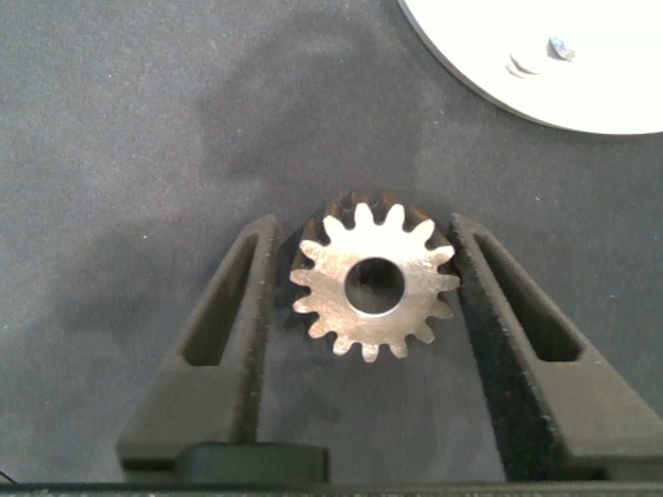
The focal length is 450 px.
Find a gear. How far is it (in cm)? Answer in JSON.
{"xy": [373, 247], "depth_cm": 10.2}
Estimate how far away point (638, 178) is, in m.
0.124
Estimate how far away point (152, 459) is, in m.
0.062
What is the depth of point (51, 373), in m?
0.147
